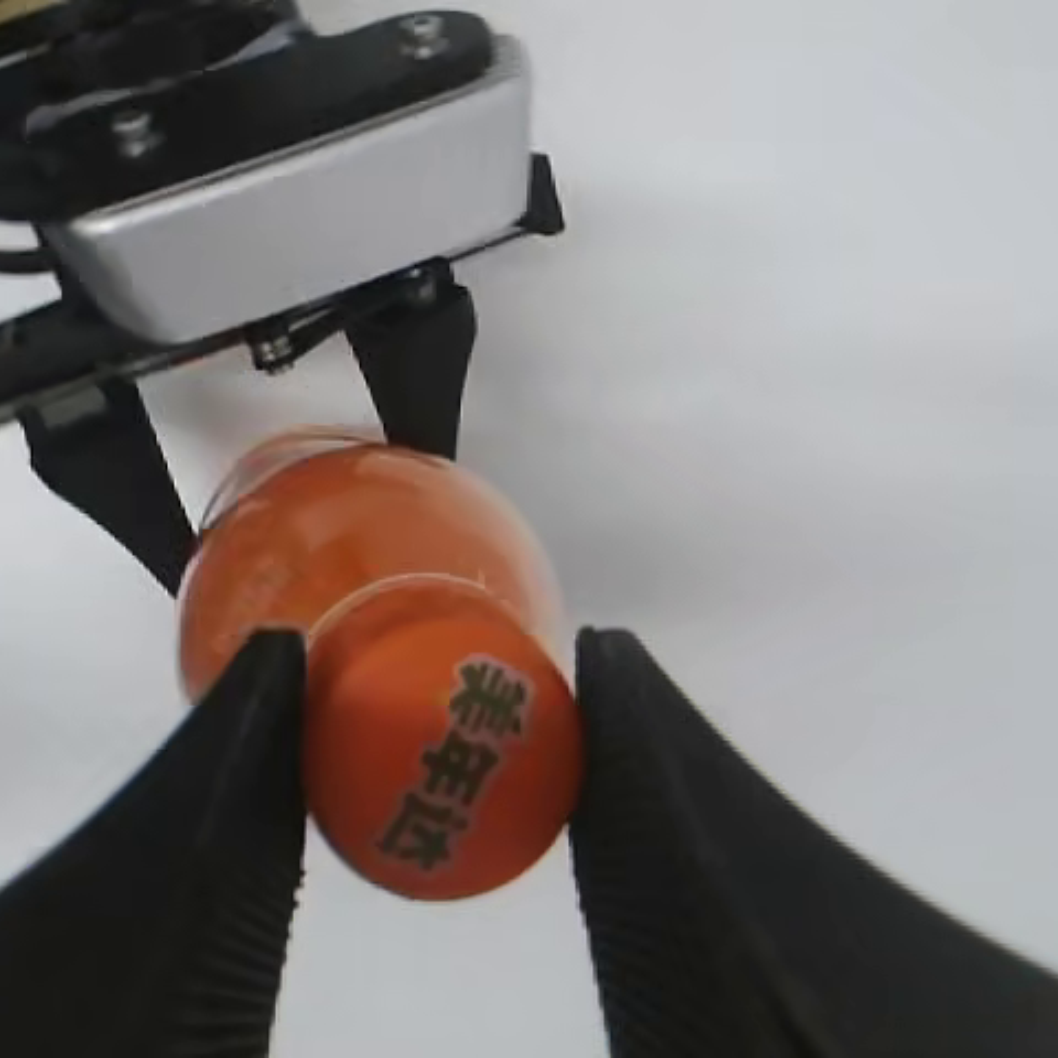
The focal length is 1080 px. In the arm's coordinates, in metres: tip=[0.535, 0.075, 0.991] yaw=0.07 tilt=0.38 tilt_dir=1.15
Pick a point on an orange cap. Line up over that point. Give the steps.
Orange cap: pixel (441, 750)
Spot straight below the gripper: (444, 715)
Error right in the picture ≈ -0.004 m
Error up in the picture ≈ 0.002 m
Picture right, in the arm's axes = (cos(yaw), sin(yaw)) = (cos(0.07), sin(0.07)) = (0.998, 0.070)
Picture up, in the arm's axes = (-sin(yaw), cos(yaw)) = (-0.070, 0.998)
Move = error right · picture right + error up · picture up = -0.004 · (0.998, 0.070) + 0.002 · (-0.070, 0.998) = (-0.004, 0.002) m
Goal = tip + move = (0.535, 0.075) + (-0.004, 0.002) = (0.531, 0.077) m
Distance to move = √((-0.004)² + 0.002²) = 0.004 m
Lined up before moving (within 0.02 m)? 0.004 < 0.02, so yes
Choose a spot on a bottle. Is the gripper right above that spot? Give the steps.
Bottle: pixel (364, 545)
Spot straight below the gripper: (444, 715)
Error right in the picture ≈ -0.006 m
Error up in the picture ≈ 0.016 m
Picture right, in the arm's axes = (cos(yaw), sin(yaw)) = (cos(0.07), sin(0.07)) = (0.998, 0.070)
Picture up, in the arm's axes = (-sin(yaw), cos(yaw)) = (-0.070, 0.998)
Move = error right · picture right + error up · picture up = -0.006 · (0.998, 0.070) + 0.016 · (-0.070, 0.998) = (-0.007, 0.016) m
Goal = tip + move = (0.535, 0.075) + (-0.007, 0.016) = (0.528, 0.091) m
Distance to move = √((-0.007)² + 0.016²) = 0.017 m
Lined up (within 0.02 m)? 0.017 < 0.02, so yes
